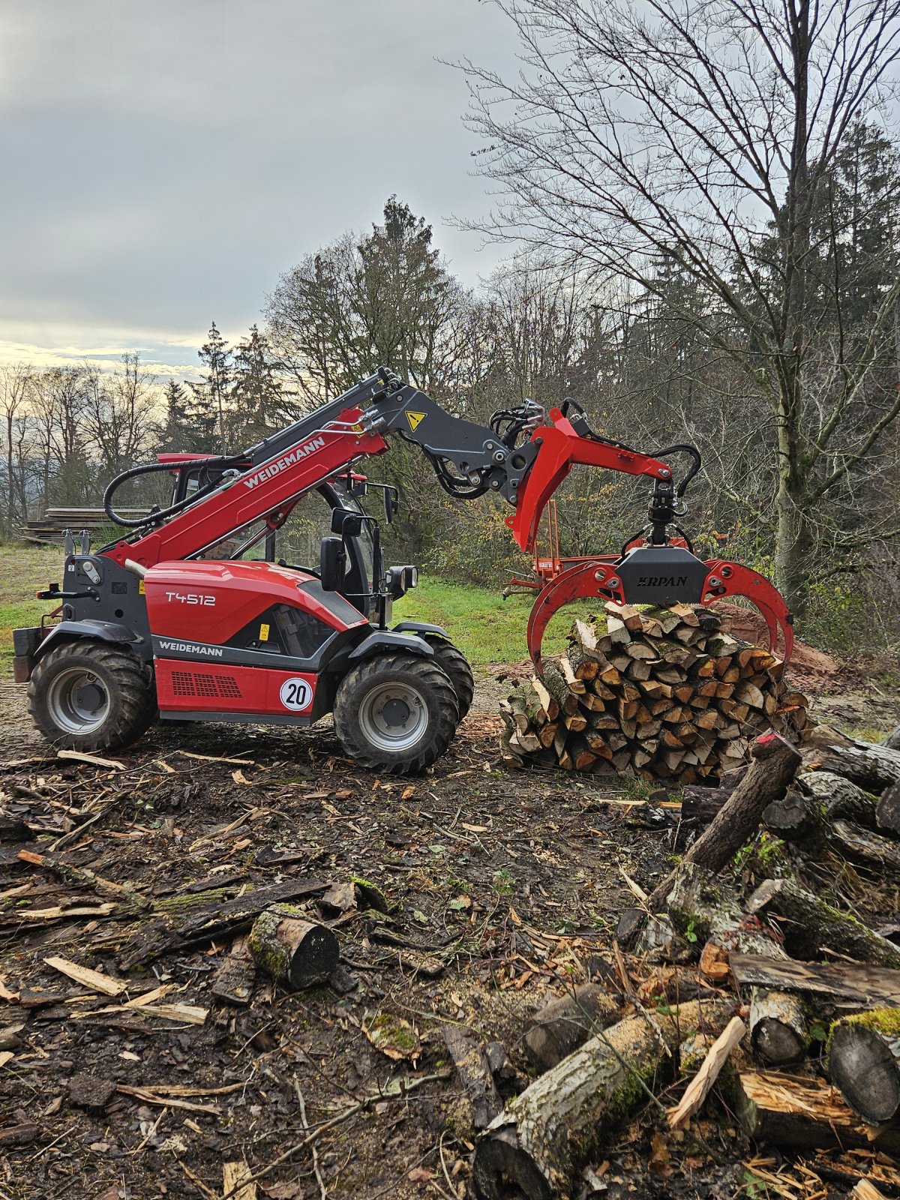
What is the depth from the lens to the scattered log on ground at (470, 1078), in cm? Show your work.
Opposite edges: (449, 1025), (485, 1127)
Physical size parallel to the image plane ≈ 35.5 cm
Size in pixels = √((485 - 449)² + (1127 - 1025)²) = 108 px
Focal length ≈ 760 px
Distance = focal length · physical size / size in pixels = 760 · 35.5 / 108 = 249.8 cm
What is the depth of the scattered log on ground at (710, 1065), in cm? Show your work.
Opposite edges: (742, 1021), (671, 1128)
Physical size parallel to the image plane ≈ 37.3 cm
Size in pixels = √((742 - 671)² + (1128 - 1021)²) = 128 px
Distance = focal length · physical size / size in pixels = 760 · 37.3 / 128 = 221.5 cm
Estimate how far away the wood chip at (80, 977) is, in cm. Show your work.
Opposite edges: (43, 958), (126, 989)
Physical size parallel to the image plane ≈ 36.1 cm
Size in pixels = √((126 - 43)² + (989 - 958)²) = 89 px
Distance = focal length · physical size / size in pixels = 760 · 36.1 / 89 = 308.3 cm
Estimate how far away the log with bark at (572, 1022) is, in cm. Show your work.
Opposite edges: (525, 1054), (609, 994)
Physical size parallel to the image plane ≈ 34.4 cm
Size in pixels = √((609 - 525)² + (1054 - 994)²) = 103 px
Distance = focal length · physical size / size in pixels = 760 · 34.4 / 103 = 253.8 cm
